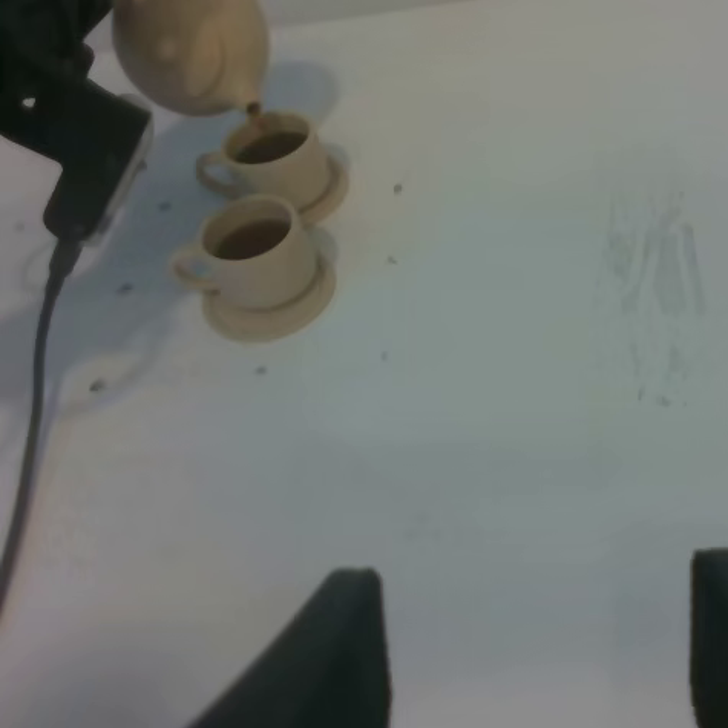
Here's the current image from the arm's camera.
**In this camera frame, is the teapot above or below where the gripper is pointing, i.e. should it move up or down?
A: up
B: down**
A

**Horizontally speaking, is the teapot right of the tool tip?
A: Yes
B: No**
B

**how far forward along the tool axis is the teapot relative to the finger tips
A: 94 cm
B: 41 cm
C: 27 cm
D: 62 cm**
B

